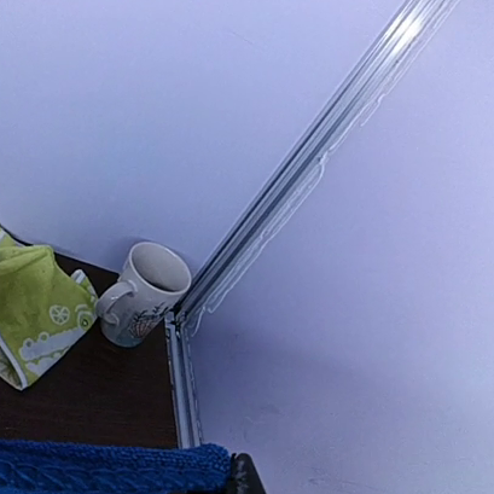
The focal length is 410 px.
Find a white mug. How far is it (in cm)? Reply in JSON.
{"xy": [144, 292], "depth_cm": 50.5}
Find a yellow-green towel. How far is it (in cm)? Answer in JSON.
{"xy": [21, 296], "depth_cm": 48.1}
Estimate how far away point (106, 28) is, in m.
0.434
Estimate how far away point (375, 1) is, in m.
0.452
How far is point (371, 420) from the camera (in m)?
0.358
